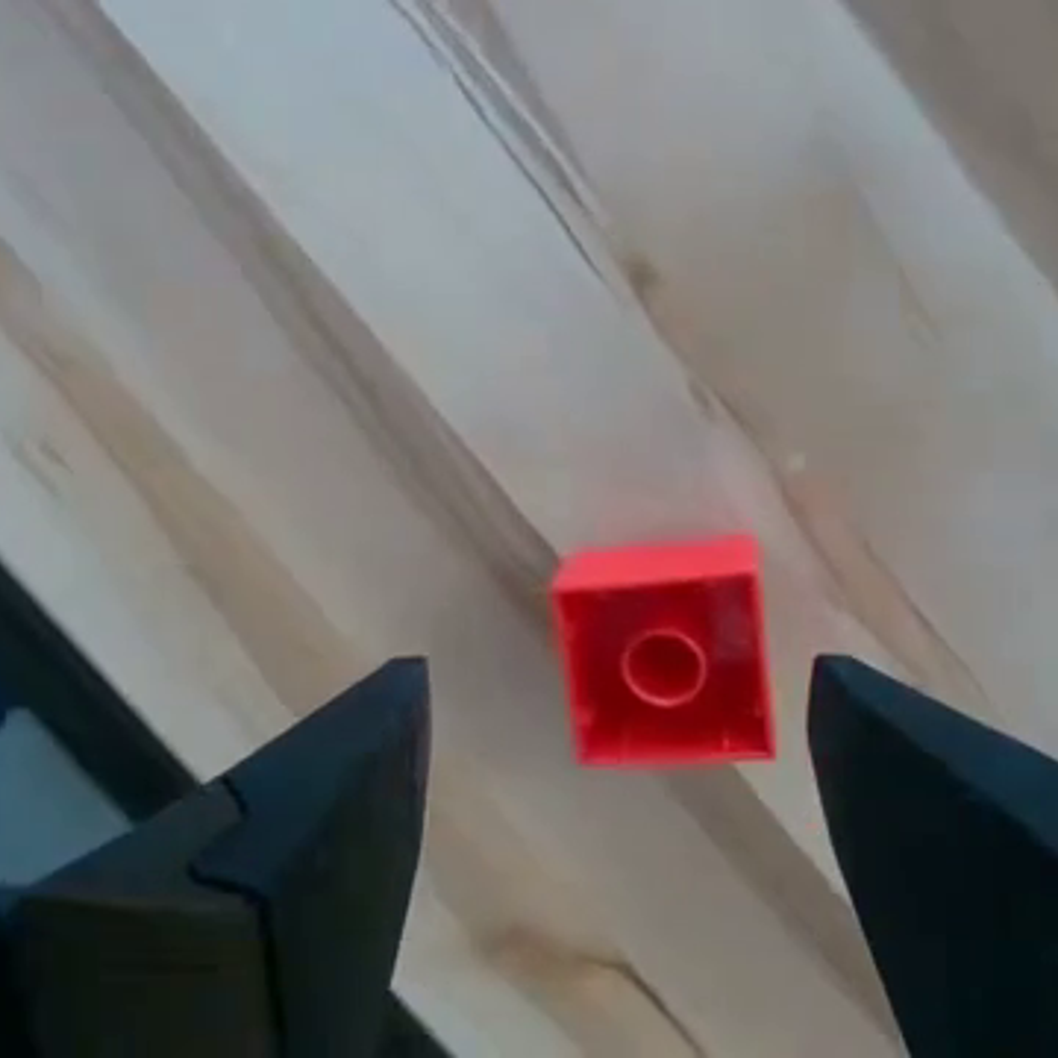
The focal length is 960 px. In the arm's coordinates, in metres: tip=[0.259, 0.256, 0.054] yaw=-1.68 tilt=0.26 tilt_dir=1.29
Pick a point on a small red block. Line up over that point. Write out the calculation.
Small red block: at (656, 603)
Where the gripper would land: (678, 577)
Offset right in the image ≈ -0.003 m
Offset up in the image ≈ -0.005 m
Image right, in the arm's axes = (cos(yaw), sin(yaw)) = (cos(-1.68), sin(-1.68)) = (-0.109, -0.994)
Image up, in the arm's axes = (-sin(yaw), cos(yaw)) = (0.994, -0.109)
Move = offset right × image right + offset up × image up = -0.003 × (-0.109, -0.994) + (-0.005) × (0.994, -0.109) = (-0.005, 0.004) m
Goal = tip + move = (0.259, 0.256) + (-0.005, 0.004) = (0.254, 0.260) m
Length of the move = √((-0.005)² + 0.004²) = 0.006 m
Lined up already (within 0.02 m)? 0.006 < 0.02, so yes
